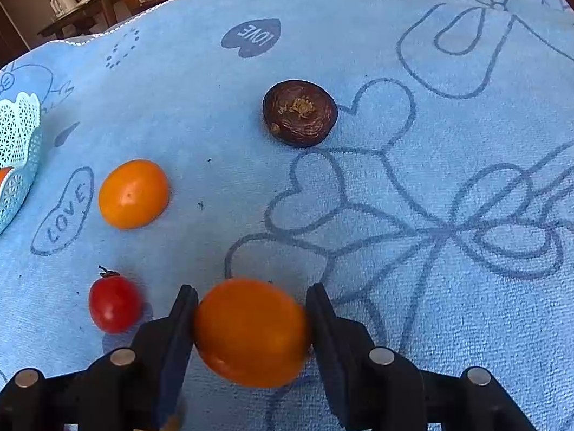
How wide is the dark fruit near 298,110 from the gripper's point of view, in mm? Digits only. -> 43
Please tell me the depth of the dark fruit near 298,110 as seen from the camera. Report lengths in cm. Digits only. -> 17.8
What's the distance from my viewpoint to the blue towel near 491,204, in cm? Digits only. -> 12.8
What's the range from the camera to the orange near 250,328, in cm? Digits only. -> 9.8
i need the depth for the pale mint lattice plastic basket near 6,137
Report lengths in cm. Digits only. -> 32.2
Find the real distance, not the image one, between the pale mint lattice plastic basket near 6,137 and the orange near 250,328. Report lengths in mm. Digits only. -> 394
